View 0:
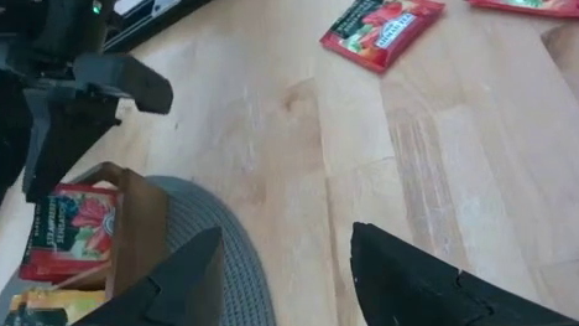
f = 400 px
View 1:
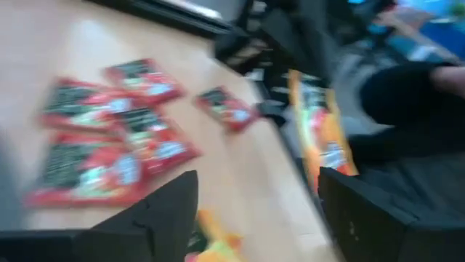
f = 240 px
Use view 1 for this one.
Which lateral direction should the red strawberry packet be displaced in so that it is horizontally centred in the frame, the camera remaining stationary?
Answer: Right
